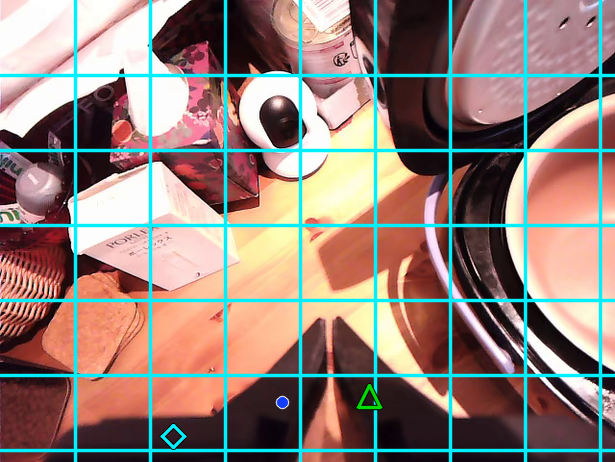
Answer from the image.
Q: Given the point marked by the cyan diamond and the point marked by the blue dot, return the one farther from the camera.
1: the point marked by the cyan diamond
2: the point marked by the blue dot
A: 2
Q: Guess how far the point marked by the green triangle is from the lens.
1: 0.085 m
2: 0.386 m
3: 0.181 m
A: 1
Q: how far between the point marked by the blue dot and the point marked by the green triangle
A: 0.017 m.
